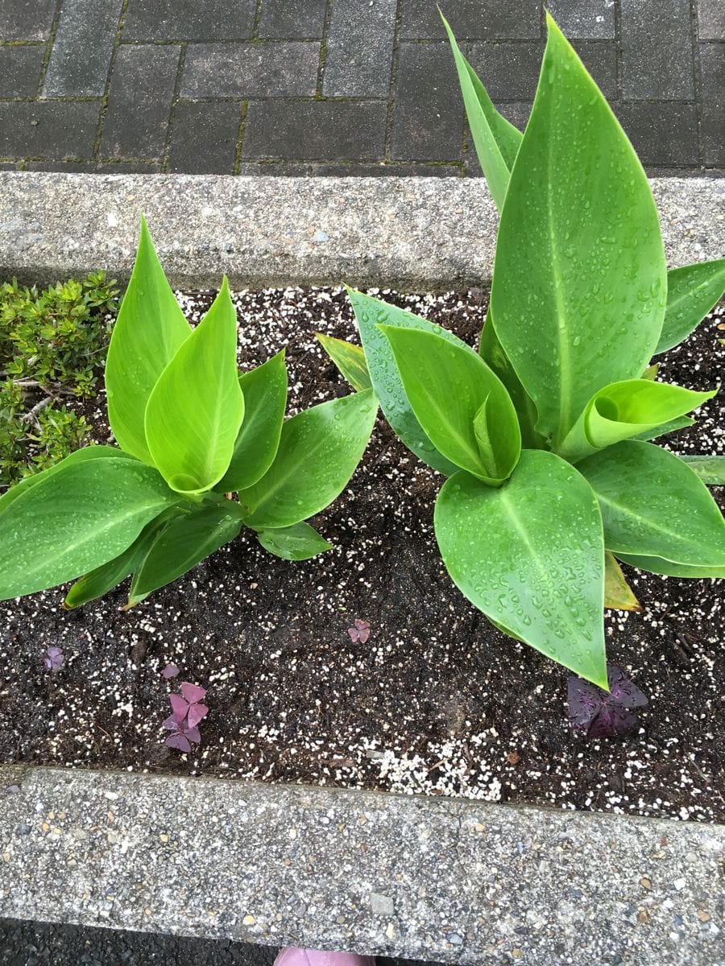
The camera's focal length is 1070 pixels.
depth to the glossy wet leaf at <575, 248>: 837 mm.
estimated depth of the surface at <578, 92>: 769 mm.
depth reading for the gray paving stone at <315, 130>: 1635 mm.
